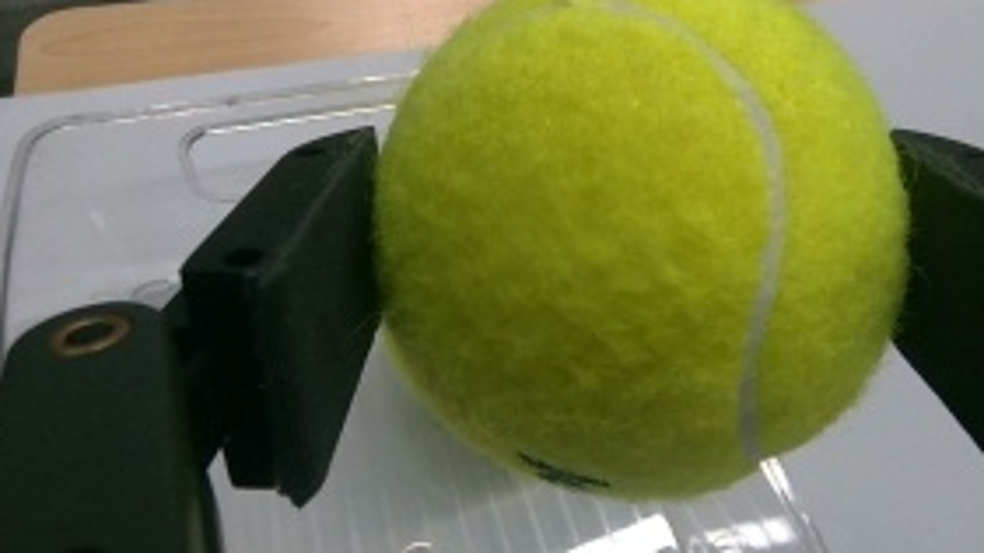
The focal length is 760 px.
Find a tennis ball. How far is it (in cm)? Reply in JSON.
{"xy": [639, 197], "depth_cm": 8.0}
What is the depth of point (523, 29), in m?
0.087
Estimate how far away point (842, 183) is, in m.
0.086
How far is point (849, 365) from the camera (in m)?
0.090
